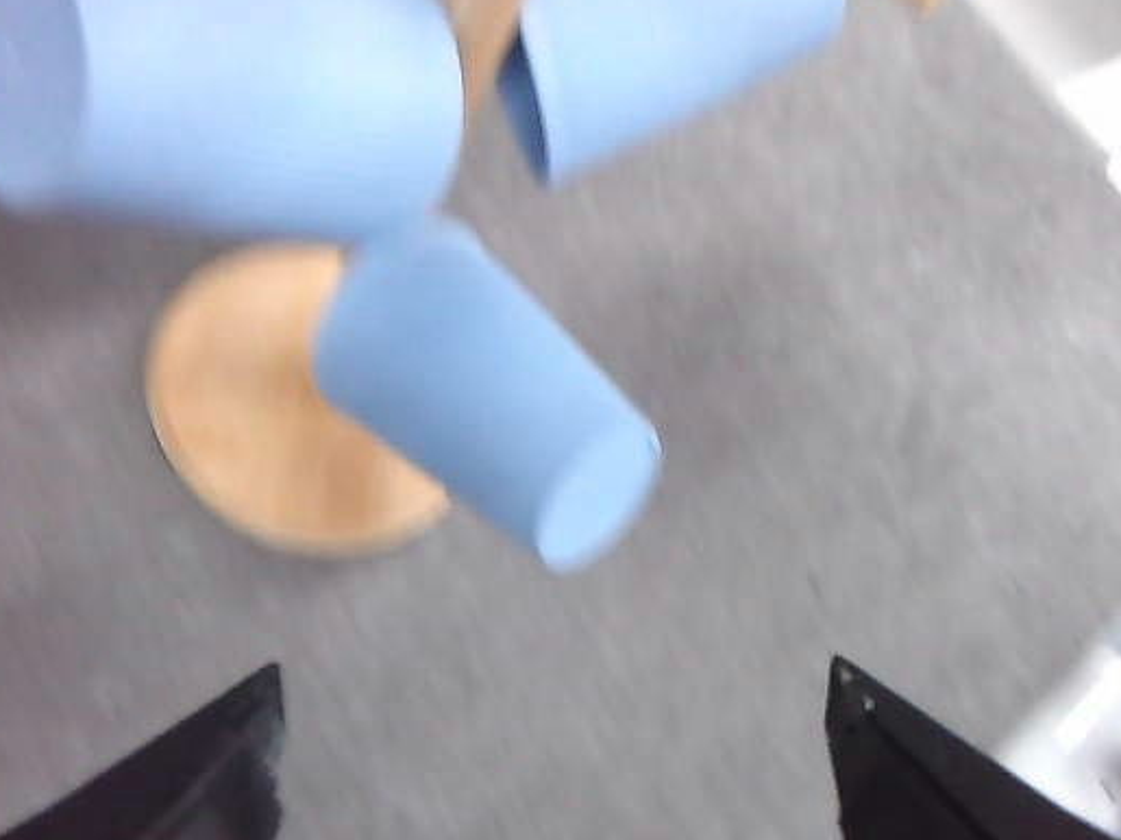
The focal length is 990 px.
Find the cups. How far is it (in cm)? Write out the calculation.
Position in the image: (484, 397)
Edges: (349, 266), (618, 536)
Size in the image = √((618 - 349)² + (536 - 266)²) = 381 px
True size ≈ 13.0 cm
Depth = focal length × true size / size in the image = 990 × 13.0 / 381 = 33.8 cm
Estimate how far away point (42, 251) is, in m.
0.458
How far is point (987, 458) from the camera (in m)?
0.635
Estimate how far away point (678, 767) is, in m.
0.464
